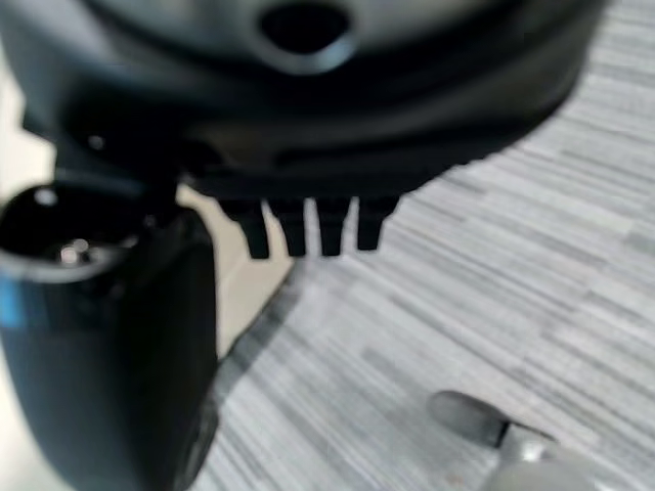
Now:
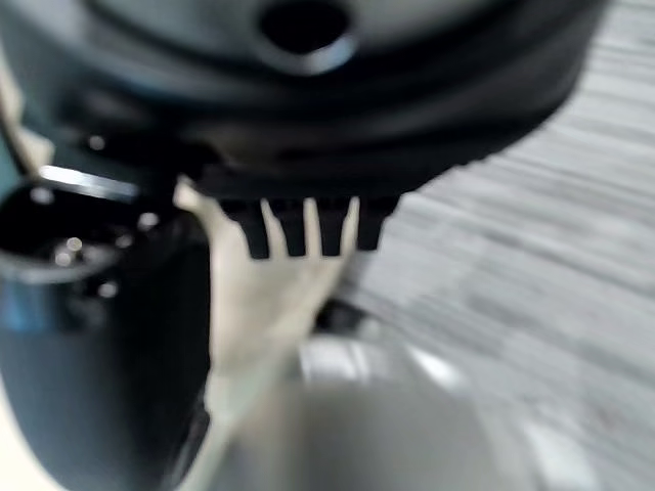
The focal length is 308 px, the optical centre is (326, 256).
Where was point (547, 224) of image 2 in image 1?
[461, 307]
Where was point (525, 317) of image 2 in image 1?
[427, 391]
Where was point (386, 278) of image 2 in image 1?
[320, 331]
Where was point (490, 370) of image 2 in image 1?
[389, 434]
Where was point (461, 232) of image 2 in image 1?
[388, 300]
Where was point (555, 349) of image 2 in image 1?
[446, 425]
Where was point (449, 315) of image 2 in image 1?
[365, 376]
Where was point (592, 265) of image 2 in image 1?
[491, 353]
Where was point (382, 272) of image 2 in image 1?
[318, 324]
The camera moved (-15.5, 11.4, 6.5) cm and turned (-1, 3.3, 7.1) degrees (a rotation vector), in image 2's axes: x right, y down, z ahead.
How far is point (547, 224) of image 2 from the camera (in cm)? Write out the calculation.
Match in image 1: (461, 307)
Lens distortion: small
Without the rotation = (461, 307) rotated by (1, -3.3, -7.1) degrees = (445, 285)
Shift in x = 445 - 547 = -102 px
Pixels from centre = 445 - 326 = 119 px
Depth = (focal length * move right - pixels from centre * move ahead) / shift = (308 * (-15.5) - 119 * 6.5) / (-102) = (-4774 - 773.5) / (-102) = -5547.5 / (-102) = 54.4 cm
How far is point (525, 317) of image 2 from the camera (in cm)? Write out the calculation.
Match in image 1: (427, 391)
Lens distortion: small
Without the rotation = (427, 391) rotated by (1, -3.3, -7.1) degrees = (422, 370)
Shift in x = 422 - 525 = -103 px
Pixels from centre = 422 - 326 = 96 px
Depth = (focal length * move right - pixels from centre * move ahead) / shift = (308 * (-15.5) - 96 * 6.5) / (-103) = (-4774 - 624) / (-103) = -5398 / (-103) = 52.4 cm
